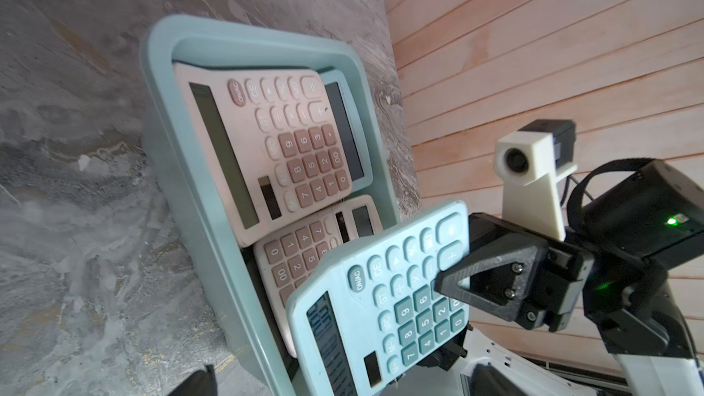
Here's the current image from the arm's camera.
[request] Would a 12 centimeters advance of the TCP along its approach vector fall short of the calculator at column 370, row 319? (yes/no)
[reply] no
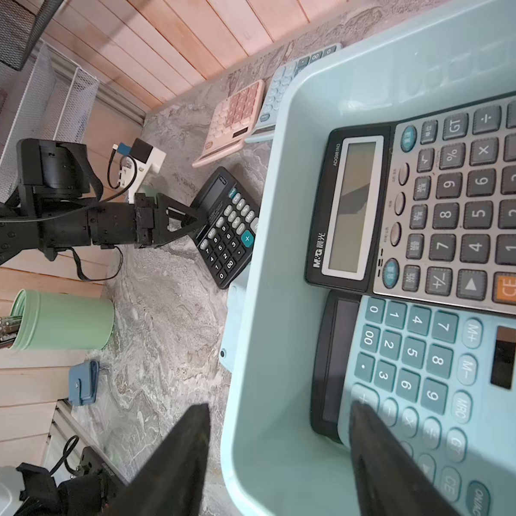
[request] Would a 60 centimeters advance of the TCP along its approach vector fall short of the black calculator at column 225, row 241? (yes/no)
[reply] no
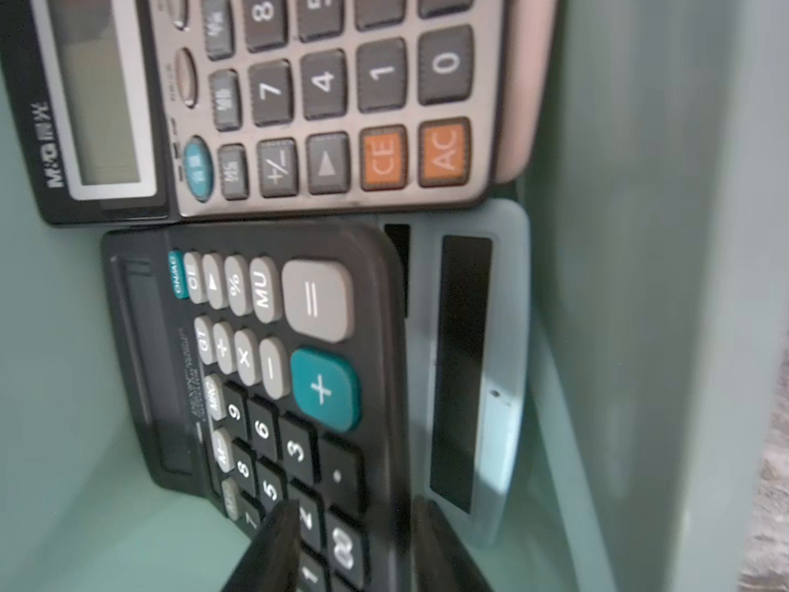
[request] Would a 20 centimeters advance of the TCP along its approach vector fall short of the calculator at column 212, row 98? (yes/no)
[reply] no
